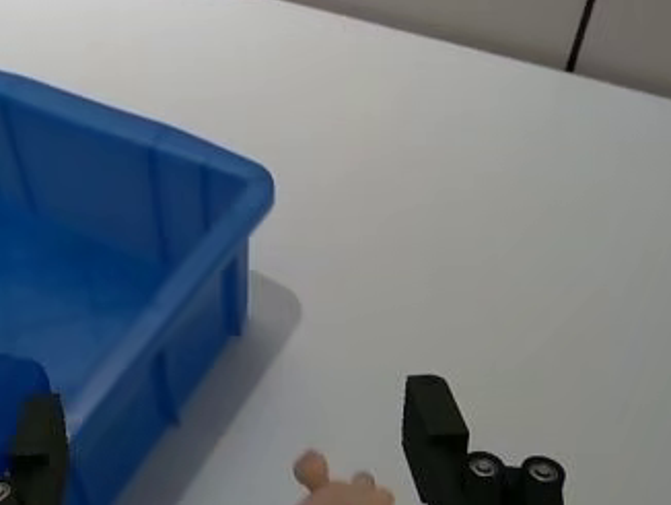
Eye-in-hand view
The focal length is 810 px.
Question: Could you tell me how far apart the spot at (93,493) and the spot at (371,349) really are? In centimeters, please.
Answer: 12.6 cm

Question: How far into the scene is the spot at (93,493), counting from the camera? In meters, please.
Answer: 0.252 m

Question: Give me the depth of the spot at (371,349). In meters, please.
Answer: 0.331 m

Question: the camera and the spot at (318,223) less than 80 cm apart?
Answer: Yes

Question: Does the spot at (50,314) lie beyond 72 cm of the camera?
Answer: No

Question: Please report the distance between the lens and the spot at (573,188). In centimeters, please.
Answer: 40.7 cm

